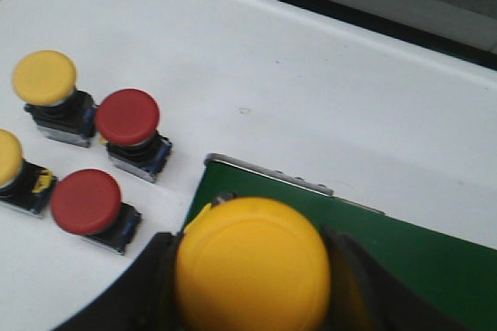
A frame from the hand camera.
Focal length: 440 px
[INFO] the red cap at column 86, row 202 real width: 1.5 inches.
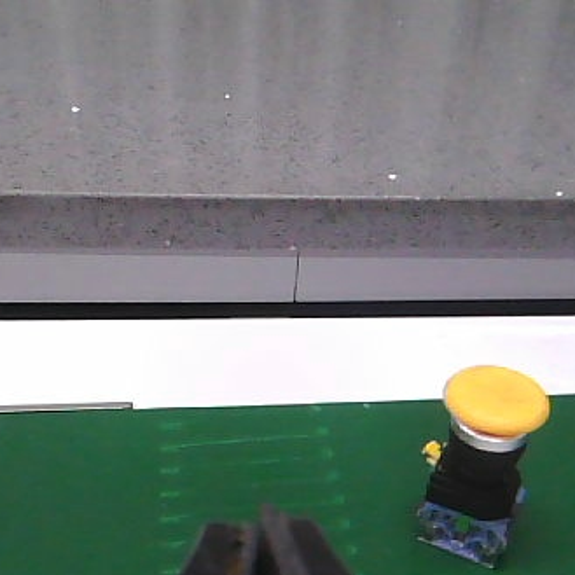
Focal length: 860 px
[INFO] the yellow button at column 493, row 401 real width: 1.5 inches.
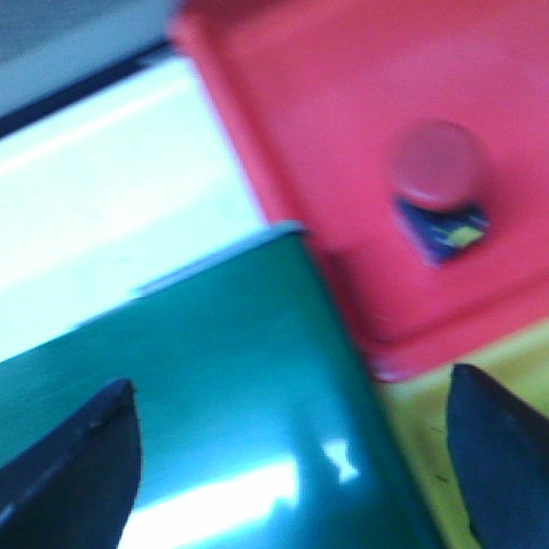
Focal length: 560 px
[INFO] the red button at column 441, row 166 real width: 1.4 inches.
